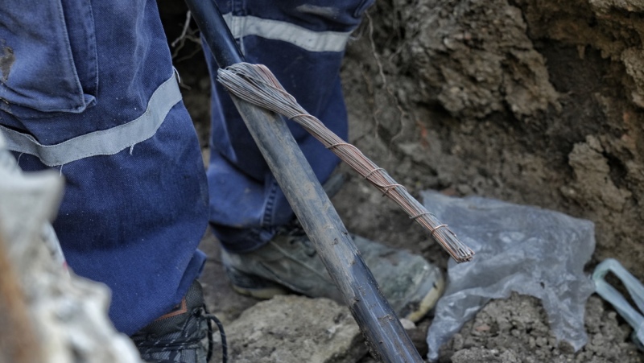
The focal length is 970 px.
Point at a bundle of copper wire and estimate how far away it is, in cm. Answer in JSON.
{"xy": [287, 106], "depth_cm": 108.2}
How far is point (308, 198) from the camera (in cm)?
106.8
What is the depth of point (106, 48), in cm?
101.4
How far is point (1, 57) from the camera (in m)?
0.97
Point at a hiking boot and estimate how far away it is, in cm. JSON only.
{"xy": [315, 278], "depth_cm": 136.4}
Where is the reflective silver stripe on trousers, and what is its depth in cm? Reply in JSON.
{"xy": [286, 32], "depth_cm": 121.8}
